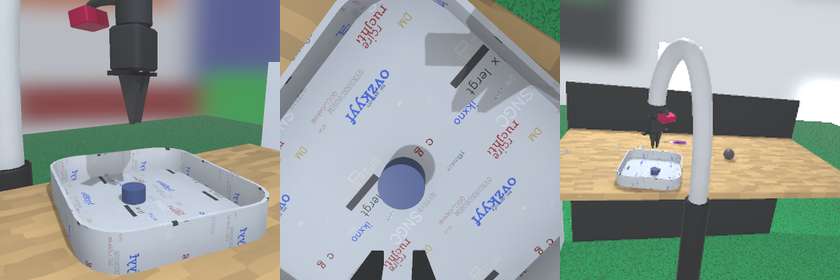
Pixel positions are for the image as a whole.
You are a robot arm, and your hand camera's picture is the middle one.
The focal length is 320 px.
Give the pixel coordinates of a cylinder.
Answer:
(402,183)

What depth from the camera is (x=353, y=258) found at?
0.279 meters

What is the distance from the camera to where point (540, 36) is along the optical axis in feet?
0.788

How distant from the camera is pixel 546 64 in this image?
0.801 feet

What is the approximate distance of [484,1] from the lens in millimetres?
237

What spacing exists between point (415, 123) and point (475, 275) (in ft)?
0.470

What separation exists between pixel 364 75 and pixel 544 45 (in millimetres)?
139

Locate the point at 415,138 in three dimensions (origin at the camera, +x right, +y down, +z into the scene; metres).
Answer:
(-0.004, -0.001, 0.256)

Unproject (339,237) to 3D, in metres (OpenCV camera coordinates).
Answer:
(-0.069, 0.084, 0.276)

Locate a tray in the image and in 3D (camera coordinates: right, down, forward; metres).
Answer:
(436, 109), at (0.013, -0.024, 0.251)

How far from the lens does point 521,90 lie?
24.6cm

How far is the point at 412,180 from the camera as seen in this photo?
0.789ft

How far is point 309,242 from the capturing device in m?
0.278

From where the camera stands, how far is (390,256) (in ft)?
0.911
